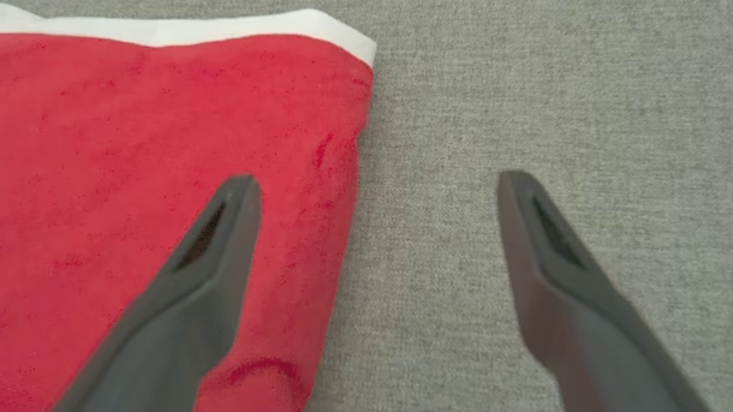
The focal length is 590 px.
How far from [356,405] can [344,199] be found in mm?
55

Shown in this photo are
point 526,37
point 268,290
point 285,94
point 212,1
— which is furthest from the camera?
point 212,1

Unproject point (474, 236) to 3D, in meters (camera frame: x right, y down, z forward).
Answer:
(0.032, 0.008, 0.175)

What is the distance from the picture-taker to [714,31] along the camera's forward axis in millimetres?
185

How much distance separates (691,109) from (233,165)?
13.7cm

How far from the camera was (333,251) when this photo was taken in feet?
0.537

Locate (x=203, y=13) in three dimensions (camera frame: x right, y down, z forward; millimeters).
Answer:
(-64, -76, 225)

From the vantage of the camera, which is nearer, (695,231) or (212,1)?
(695,231)

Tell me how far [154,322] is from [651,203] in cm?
14.3

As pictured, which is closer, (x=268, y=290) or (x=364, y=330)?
(x=268, y=290)

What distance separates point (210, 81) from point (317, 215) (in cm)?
5.4

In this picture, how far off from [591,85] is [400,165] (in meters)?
0.065

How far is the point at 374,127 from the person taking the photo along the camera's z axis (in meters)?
0.193

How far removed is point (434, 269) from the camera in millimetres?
174

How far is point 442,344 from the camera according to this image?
167 mm

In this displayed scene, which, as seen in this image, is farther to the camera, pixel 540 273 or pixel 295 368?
pixel 295 368

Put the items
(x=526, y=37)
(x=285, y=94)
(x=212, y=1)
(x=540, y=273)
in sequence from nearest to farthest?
(x=540, y=273) → (x=285, y=94) → (x=526, y=37) → (x=212, y=1)

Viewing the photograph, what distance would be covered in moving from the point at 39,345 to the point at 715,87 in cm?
20.4

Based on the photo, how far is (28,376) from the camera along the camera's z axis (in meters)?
0.149

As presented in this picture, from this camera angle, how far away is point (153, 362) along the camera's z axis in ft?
0.242

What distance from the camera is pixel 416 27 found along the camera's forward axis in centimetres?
20.5

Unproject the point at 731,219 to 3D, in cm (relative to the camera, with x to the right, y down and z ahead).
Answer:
(10.0, 0.3, 16.5)

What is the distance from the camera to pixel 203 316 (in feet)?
0.276
